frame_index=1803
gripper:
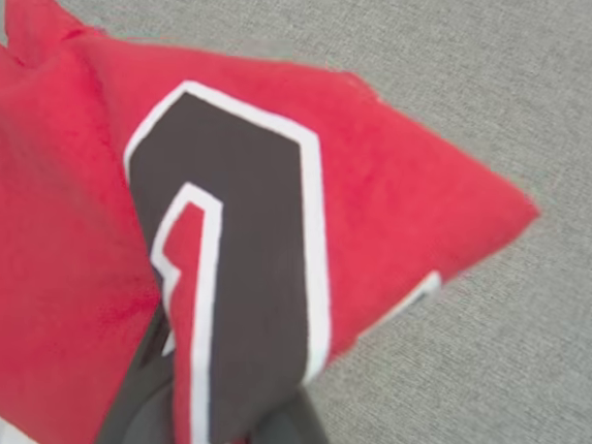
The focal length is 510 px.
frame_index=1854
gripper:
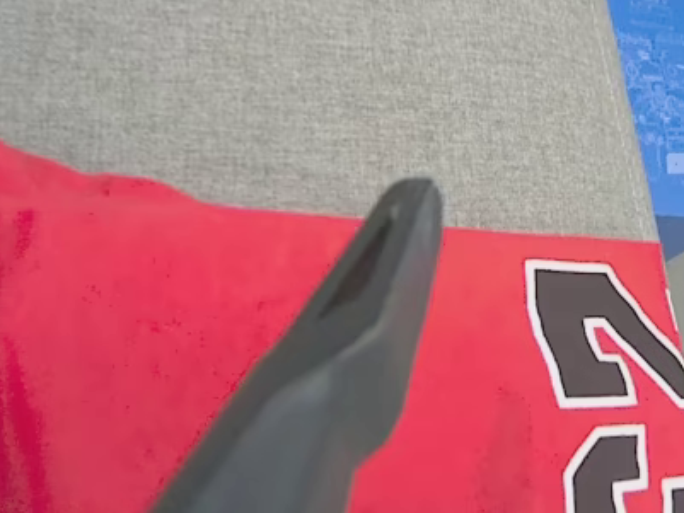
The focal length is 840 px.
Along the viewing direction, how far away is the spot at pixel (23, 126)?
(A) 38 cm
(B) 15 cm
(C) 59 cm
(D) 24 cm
D
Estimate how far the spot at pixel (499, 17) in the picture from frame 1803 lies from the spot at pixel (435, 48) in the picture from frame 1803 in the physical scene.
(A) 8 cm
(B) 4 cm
B
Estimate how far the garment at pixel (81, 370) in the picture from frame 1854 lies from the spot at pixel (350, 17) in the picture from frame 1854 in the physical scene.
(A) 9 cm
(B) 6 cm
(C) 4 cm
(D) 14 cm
D
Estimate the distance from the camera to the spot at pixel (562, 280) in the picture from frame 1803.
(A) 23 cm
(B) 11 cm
A
